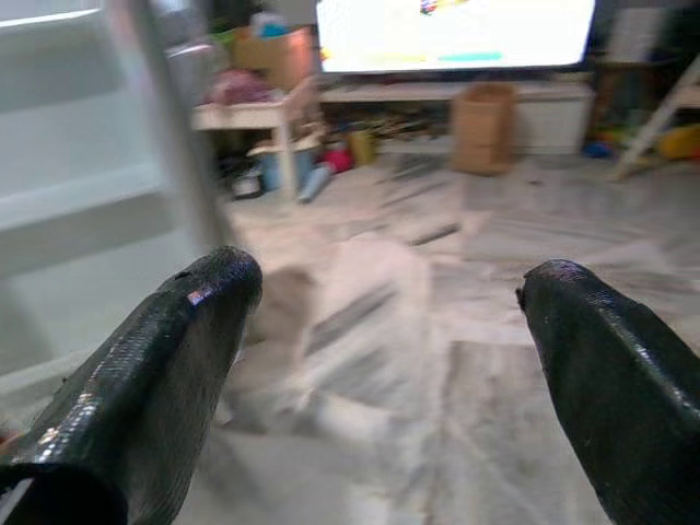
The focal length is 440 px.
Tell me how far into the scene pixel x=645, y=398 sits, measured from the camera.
6.2 cm.

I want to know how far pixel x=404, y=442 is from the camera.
93.0 cm.

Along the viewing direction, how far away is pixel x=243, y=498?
86.0 cm.

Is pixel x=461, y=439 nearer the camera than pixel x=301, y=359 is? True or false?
True.

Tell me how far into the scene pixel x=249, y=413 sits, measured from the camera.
100.7 cm.

